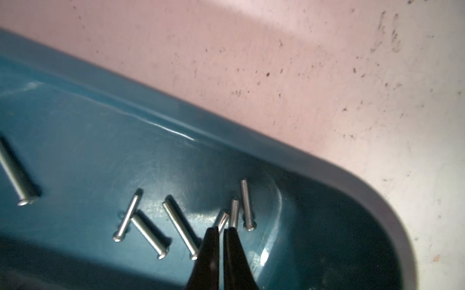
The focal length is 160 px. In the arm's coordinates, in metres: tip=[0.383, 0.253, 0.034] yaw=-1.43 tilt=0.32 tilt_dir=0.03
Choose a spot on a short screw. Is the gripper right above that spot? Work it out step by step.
Short screw: pixel (223, 218)
Where the gripper would land: (227, 218)
Error right in the image ≈ -0.003 m
Error up in the image ≈ -0.001 m
Image right, in the arm's axes = (cos(yaw), sin(yaw)) = (cos(-1.43), sin(-1.43)) = (0.140, -0.990)
Image up, in the arm's axes = (-sin(yaw), cos(yaw)) = (0.990, 0.140)
Move = error right * image right + error up * image up = -0.003 * (0.140, -0.990) + (-0.001) * (0.990, 0.140) = (-0.001, 0.003) m
New position = tip + move = (0.383, 0.253) + (-0.001, 0.003) = (0.382, 0.256) m
Length of the move = sqrt((-0.001)^2 + 0.003^2) = 0.003 m
Lined up (within 0.02 m)? 0.003 < 0.02, so yes
